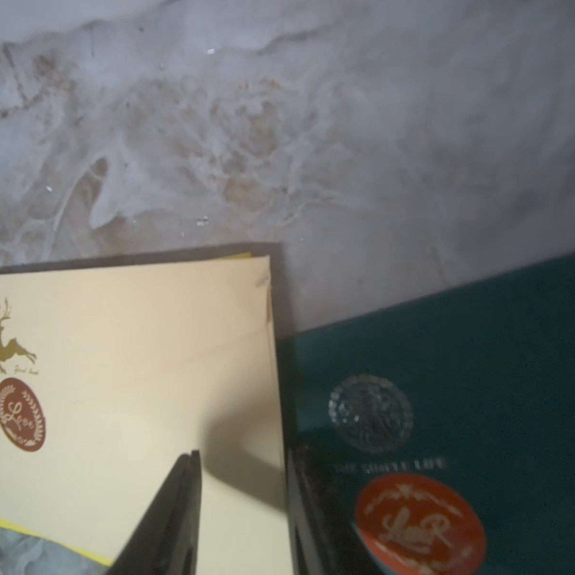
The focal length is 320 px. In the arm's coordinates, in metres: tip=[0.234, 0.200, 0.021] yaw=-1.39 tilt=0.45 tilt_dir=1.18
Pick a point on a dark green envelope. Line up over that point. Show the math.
Dark green envelope: at (537, 373)
Going straight down, the gripper lands at: (247, 466)
Error right in the picture ≈ 0.065 m
Error up in the picture ≈ 0.038 m
Picture right, in the arm's axes = (cos(yaw), sin(yaw)) = (cos(-1.39), sin(-1.39)) = (0.180, -0.984)
Picture up, in the arm's axes = (-sin(yaw), cos(yaw)) = (0.984, 0.180)
Move = error right × picture right + error up × picture up = 0.065 × (0.180, -0.984) + 0.038 × (0.984, 0.180) = (0.049, -0.057) m
Target = tip + move = (0.234, 0.200) + (0.049, -0.057) = (0.283, 0.143) m
Length of the move = √(0.049² + (-0.057)²) = 0.075 m
Lined up before moving (within 0.02 m)? 0.075 ≥ 0.02, so no
